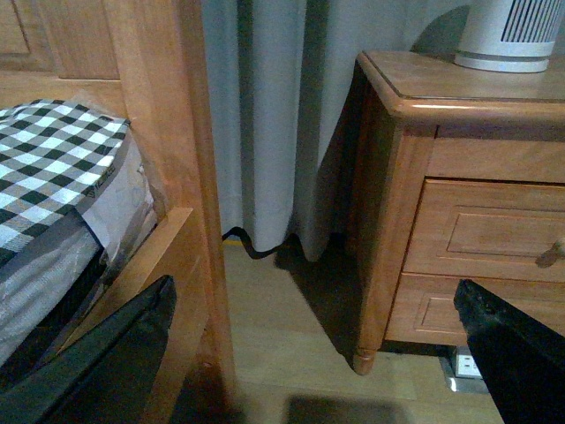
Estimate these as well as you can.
For the fingertips to be even with the drawer @ (475, 229), the arm must advance 287 mm.
With respect to the gripper tips, the lateral displacement of the drawer @ (475, 229) is 228 mm to the right.
